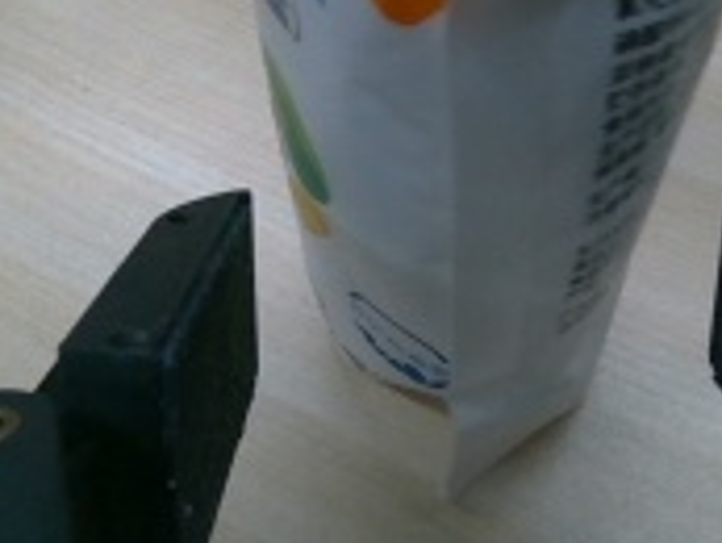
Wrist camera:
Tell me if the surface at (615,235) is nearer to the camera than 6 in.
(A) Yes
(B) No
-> (A)
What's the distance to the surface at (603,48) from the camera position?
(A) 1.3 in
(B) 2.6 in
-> (B)
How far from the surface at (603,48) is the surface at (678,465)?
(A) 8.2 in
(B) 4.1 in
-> (B)
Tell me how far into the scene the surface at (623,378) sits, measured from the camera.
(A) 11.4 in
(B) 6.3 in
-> (B)
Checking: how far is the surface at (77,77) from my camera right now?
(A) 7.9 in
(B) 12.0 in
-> (A)
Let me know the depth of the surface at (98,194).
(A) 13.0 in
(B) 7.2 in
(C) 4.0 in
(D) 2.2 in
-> (B)
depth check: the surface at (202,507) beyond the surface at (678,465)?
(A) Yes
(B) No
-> (B)
